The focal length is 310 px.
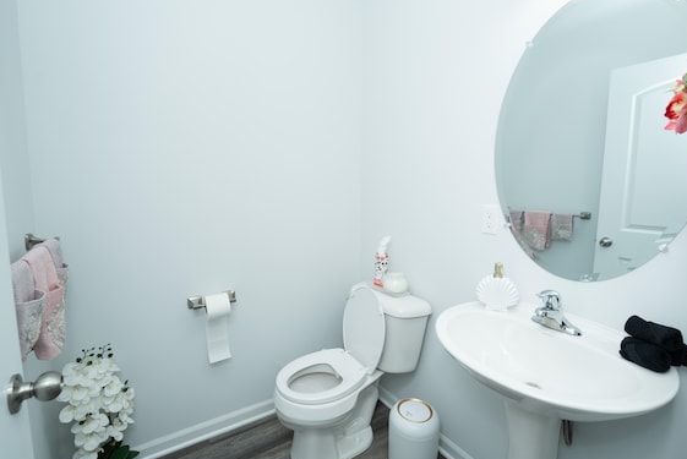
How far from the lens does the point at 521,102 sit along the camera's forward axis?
1139 mm

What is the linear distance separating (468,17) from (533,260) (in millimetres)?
1020

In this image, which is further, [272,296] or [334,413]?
[272,296]

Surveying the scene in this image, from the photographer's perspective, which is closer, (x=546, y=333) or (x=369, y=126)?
(x=546, y=333)

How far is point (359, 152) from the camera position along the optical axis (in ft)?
6.32

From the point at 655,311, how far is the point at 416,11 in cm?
152

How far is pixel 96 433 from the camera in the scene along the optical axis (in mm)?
1213

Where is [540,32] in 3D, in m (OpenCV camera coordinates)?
(0.69, -0.69, 1.05)

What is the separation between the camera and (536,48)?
107cm

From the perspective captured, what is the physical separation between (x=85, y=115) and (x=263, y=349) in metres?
1.35

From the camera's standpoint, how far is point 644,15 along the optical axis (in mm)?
836

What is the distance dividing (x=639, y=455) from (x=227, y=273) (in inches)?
65.7

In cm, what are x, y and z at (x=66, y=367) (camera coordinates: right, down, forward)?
(-101, 50, 119)

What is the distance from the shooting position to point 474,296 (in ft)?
4.40

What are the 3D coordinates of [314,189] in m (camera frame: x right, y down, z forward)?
(-0.17, -0.23, 1.78)

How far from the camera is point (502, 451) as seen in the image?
1.28 meters

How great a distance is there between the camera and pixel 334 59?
1.75 meters

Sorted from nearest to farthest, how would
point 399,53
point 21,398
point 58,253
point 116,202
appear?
point 21,398, point 58,253, point 116,202, point 399,53

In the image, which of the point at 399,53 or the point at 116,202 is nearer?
the point at 116,202

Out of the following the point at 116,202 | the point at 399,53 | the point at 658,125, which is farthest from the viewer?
the point at 399,53

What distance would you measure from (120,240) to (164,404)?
32.0 inches

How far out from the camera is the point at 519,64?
3.66 feet

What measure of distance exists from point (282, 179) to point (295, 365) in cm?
96
